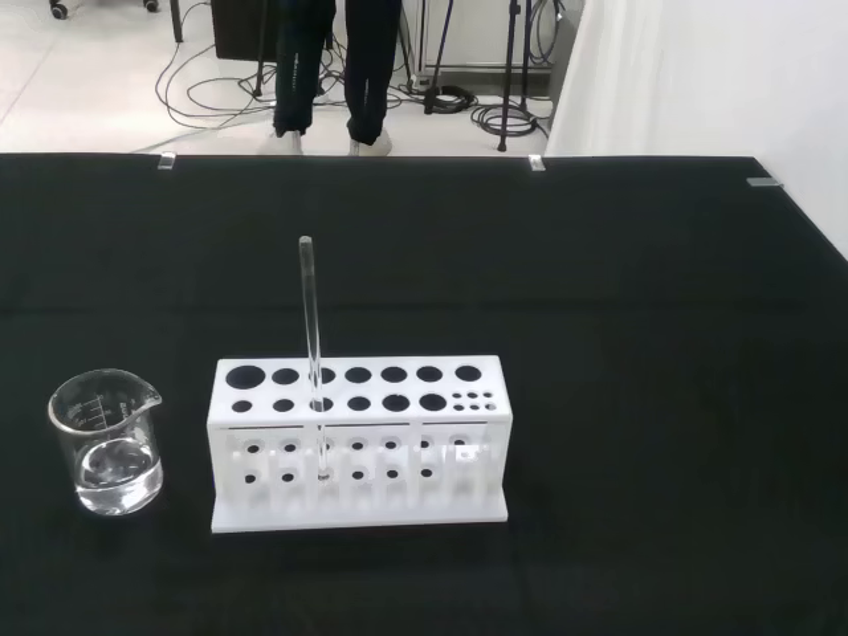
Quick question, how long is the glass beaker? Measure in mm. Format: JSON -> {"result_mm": 110}
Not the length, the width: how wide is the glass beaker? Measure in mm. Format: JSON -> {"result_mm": 67}
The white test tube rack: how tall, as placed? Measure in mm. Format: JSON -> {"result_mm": 89}
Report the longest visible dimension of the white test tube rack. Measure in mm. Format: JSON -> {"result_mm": 227}
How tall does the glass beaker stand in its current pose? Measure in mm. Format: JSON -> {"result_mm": 99}
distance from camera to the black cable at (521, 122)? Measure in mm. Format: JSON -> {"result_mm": 2894}
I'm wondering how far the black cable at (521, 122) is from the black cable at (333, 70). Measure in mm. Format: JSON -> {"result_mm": 710}
